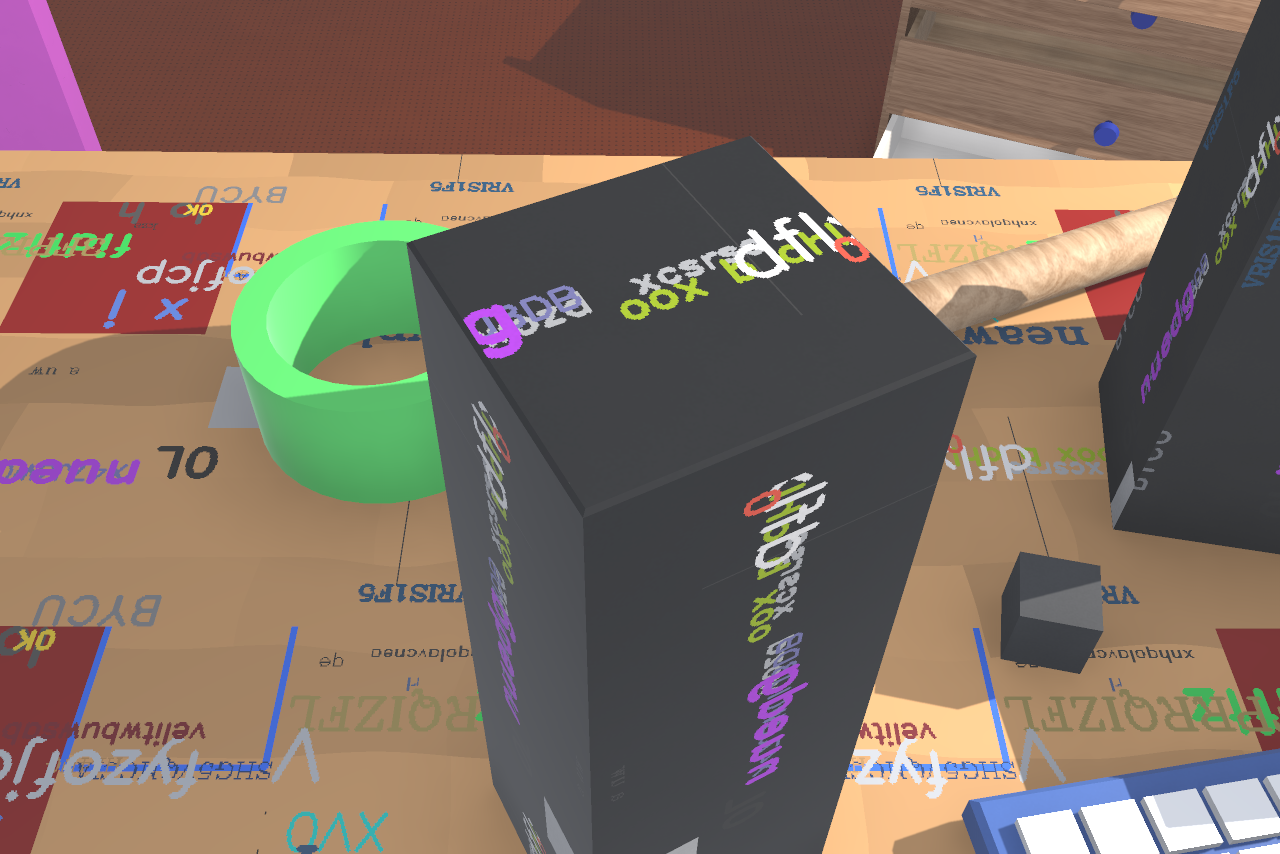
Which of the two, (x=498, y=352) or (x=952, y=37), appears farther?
(x=952, y=37)

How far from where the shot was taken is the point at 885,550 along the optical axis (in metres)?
0.224

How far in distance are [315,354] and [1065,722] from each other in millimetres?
302

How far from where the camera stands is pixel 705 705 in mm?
231

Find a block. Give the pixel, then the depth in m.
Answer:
(1051,612), 0.375 m

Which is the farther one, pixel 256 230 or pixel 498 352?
pixel 256 230

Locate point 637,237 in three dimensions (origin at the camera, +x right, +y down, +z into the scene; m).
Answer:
(0.000, -0.033, 0.209)

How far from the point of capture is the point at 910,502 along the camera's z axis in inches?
8.49

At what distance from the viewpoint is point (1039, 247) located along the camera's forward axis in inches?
19.47

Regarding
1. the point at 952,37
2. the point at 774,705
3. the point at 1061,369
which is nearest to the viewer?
the point at 774,705

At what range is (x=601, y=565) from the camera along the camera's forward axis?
0.180m

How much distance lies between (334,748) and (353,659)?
31 millimetres

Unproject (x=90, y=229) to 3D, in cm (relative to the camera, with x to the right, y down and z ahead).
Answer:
(-24.1, -8.7, 53.2)

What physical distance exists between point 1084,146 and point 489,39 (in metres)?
0.883

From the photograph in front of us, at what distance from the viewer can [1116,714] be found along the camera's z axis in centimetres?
38.0

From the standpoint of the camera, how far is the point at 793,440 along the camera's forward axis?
0.598 feet

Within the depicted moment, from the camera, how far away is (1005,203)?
55.5 centimetres

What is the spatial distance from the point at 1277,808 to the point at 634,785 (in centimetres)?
21.4
